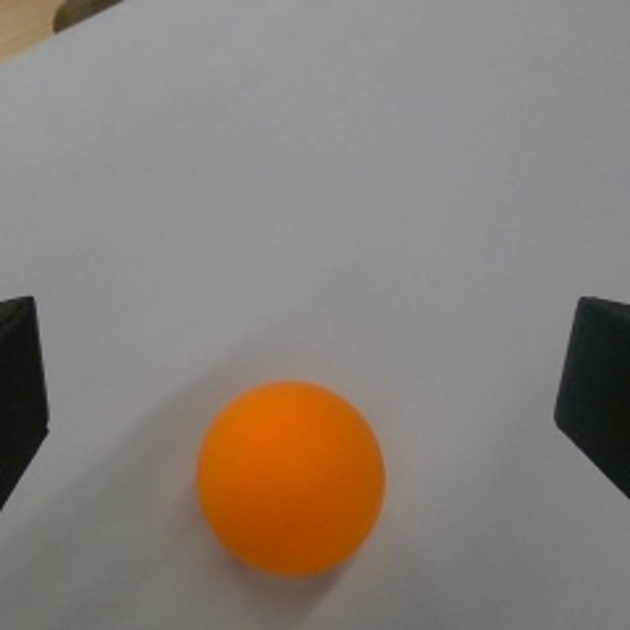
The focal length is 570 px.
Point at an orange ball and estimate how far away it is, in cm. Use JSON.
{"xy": [290, 476], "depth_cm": 11.0}
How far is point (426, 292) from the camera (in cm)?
17.4
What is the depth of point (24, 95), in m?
0.199
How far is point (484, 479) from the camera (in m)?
0.148
